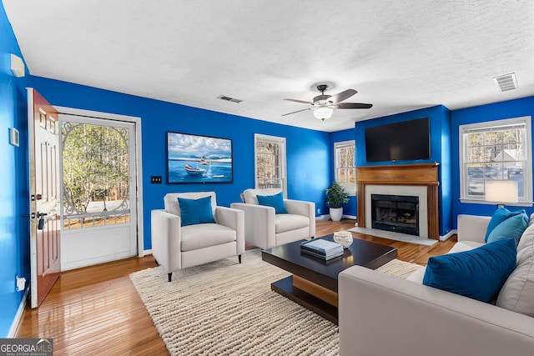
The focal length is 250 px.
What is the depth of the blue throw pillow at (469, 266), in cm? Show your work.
Endpoints: (422, 282), (516, 259)
Real span ≈ 40.5 cm
Span in pixels = sqrt((516 - 422)^2 + (282 - 259)^2) = 97 px
Depth = focal length * real span / span in pixels = 250 * 40.5 / 97 = 104.4 cm
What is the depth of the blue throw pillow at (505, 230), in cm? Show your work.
Endpoints: (486, 242), (526, 214)
Real span ≈ 34.7 cm
Span in pixels = sqrt((526 - 486)^2 + (242 - 214)^2) = 49 px
Depth = focal length * real span / span in pixels = 250 * 34.7 / 49 = 177.0 cm
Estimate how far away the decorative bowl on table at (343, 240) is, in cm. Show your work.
Endpoints: (333, 239), (353, 239)
Real span ≈ 19.7 cm
Span in pixels = 353 - 333 = 20 px
Depth = focal length * real span / span in pixels = 250 * 19.7 / 20 = 246.2 cm
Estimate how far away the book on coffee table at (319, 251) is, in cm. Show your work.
Endpoints: (301, 243), (343, 254)
Real span ≈ 39.4 cm
Span in pixels = sqrt((343 - 301)^2 + (254 - 243)^2) = 43 px
Depth = focal length * real span / span in pixels = 250 * 39.4 / 43 = 229.1 cm
